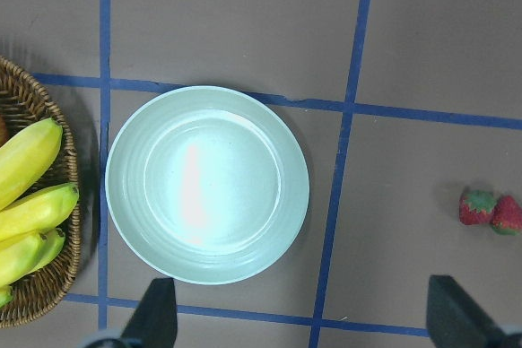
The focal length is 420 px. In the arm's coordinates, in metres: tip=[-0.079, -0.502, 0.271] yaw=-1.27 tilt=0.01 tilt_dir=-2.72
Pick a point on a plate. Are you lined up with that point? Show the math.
Plate: at (206, 181)
Spot straight below the gripper: (288, 167)
Offset right in the image ≈ -0.082 m
Offset up in the image ≈ -0.014 m
Image right, in the arm's axes = (cos(yaw), sin(yaw)) = (cos(-1.27), sin(-1.27)) = (0.296, -0.955)
Image up, in the arm's axes = (-sin(yaw), cos(yaw)) = (0.955, 0.296)
Move = offset right × image right + offset up × image up = -0.082 × (0.296, -0.955) + (-0.014) × (0.955, 0.296) = (-0.038, 0.074) m
New position = tip + move = (-0.079, -0.502) + (-0.038, 0.074) = (-0.117, -0.428) m
Distance to move = √((-0.038)² + 0.074²) = 0.083 m
Lined up (within 0.02 m)? 0.083 ≥ 0.02, so no
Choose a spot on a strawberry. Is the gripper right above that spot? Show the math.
Strawberry: at (477, 204)
Spot straight below the gripper: (288, 167)
Offset right in the image ≈ 0.182 m
Offset up in the image ≈ -0.038 m
Image right, in the arm's axes = (cos(yaw), sin(yaw)) = (cos(-1.27), sin(-1.27)) = (0.296, -0.955)
Image up, in the arm's axes = (-sin(yaw), cos(yaw)) = (0.955, 0.296)
Move = offset right × image right + offset up × image up = 0.182 × (0.296, -0.955) + (-0.038) × (0.955, 0.296) = (0.018, -0.185) m
New position = tip + move = (-0.079, -0.502) + (0.018, -0.185) = (-0.061, -0.687) m
Distance to move = √(0.018² + (-0.185)²) = 0.186 m
Lined up (within 0.02 m)? 0.186 ≥ 0.02, so no
